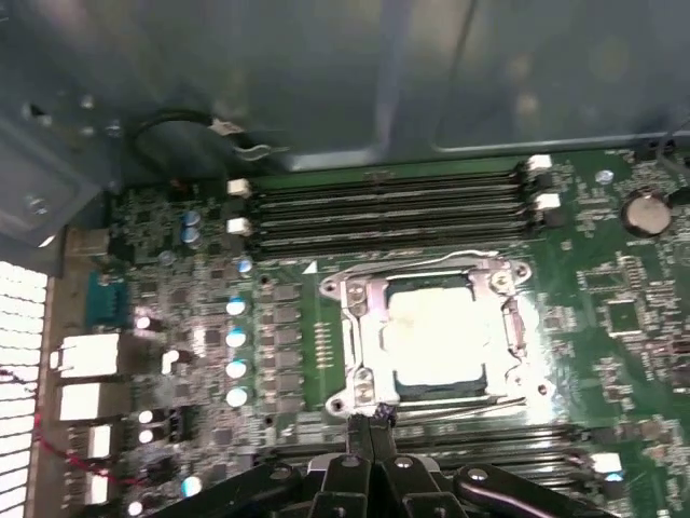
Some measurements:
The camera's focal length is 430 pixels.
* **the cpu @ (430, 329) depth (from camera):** 0.198 meters
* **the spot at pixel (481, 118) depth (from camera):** 0.196 meters
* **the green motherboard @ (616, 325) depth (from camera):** 0.204 meters
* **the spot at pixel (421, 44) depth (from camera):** 0.150 meters
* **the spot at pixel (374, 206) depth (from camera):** 0.218 meters
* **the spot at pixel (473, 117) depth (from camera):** 0.195 meters
